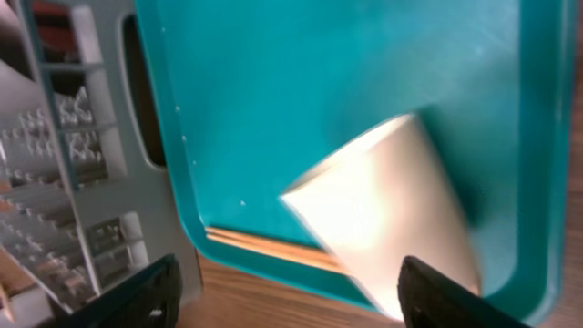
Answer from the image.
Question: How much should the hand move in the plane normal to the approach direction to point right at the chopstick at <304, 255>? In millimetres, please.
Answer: In gripper coordinates, pointing the fingers straight at the chopstick at <304, 255> calls for a shift of 12 mm to the right and 97 mm down.

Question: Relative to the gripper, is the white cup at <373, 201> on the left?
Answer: no

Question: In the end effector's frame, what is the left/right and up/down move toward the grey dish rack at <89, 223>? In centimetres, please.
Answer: It's 17.8 cm to the left and 8.6 cm down.

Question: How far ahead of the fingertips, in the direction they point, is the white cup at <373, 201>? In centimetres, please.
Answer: Looks like 3.9 cm.

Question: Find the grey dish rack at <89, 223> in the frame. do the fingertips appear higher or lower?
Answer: In the frame, the fingertips appear lower than the grey dish rack at <89, 223>.

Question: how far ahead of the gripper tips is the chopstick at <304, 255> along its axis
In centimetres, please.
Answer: 11.6 cm from the fingertips.

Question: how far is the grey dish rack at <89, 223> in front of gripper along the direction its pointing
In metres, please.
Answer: The grey dish rack at <89, 223>: 0.141 m.

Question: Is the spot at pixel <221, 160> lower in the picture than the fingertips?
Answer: No.

